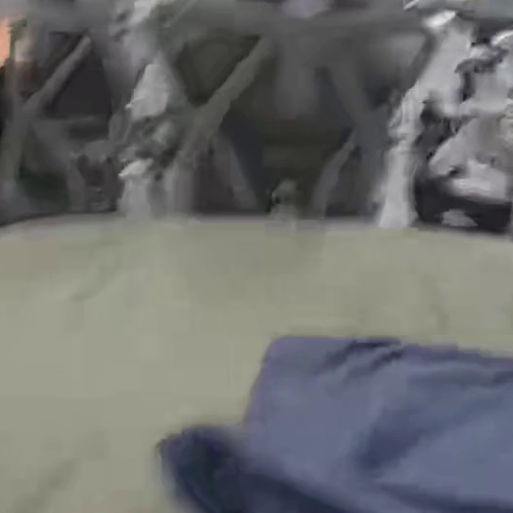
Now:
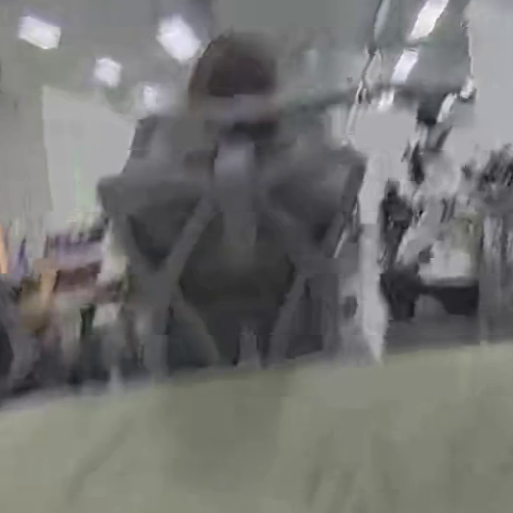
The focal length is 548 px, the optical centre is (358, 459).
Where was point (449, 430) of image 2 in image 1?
[504, 303]
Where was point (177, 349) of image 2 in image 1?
[208, 190]
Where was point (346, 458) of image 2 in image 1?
[394, 307]
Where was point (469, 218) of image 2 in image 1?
[509, 143]
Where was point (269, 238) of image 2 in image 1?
[326, 90]
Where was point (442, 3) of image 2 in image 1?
out of view
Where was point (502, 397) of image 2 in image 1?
out of view
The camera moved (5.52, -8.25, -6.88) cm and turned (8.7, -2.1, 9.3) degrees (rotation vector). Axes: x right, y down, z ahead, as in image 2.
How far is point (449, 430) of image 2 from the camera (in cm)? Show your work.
Match in image 1: (504, 303)
Lens distortion: too large to triangulate
Estimated depth: about 72.3 cm
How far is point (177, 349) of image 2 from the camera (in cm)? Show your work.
Match in image 1: (208, 190)
Lens distortion: too large to triangulate
Estimated depth: about 117.3 cm
